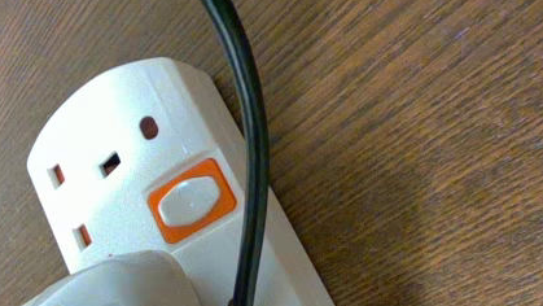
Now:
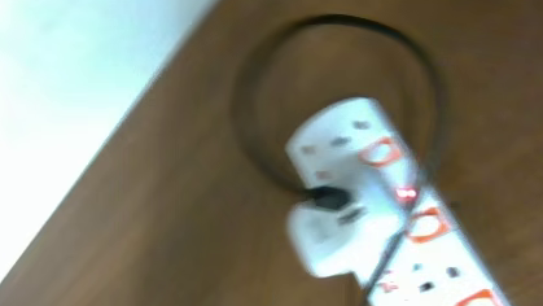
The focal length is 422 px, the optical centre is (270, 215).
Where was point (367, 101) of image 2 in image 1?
[165, 71]
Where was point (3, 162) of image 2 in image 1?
out of view
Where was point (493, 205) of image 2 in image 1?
out of view
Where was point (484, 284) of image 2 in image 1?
out of view
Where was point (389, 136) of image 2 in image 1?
[216, 160]
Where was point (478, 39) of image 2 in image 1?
out of view
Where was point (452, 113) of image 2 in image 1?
[365, 105]
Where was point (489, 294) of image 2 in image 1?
out of view
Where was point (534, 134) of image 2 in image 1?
out of view
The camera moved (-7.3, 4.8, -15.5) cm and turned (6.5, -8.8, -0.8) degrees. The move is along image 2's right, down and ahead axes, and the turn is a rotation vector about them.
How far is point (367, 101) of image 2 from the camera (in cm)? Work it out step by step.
In image 1: (165, 71)
Lens distortion: small
Corrected for the turn = (165, 71) rotated by (-6.5, 8.8, 0.8) degrees = (236, 125)
Disparity in x = 236 - 367 = -131 px
Pixels from centre = 236 - 270 = -34 px
Depth = (focal length · move right - pixels from centre · move ahead) / disparity = (422 · (-7.3) - (-34) · (-15.5)) / (-131) = (-3080.6 - 527) / (-131) = -3607.6 / (-131) = 27.5 cm
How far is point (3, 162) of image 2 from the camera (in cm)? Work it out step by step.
In image 1: out of view, so can't triangulate
Estimated depth ≈ 46.7 cm
